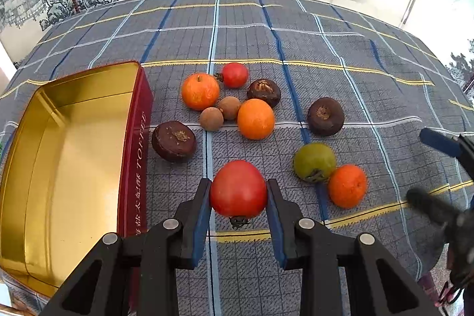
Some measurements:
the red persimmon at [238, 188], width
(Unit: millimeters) 31
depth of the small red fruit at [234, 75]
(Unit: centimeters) 22.8
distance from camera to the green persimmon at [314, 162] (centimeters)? 16.2
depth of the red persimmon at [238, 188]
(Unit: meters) 0.099
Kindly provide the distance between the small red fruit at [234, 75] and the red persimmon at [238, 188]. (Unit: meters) 0.159
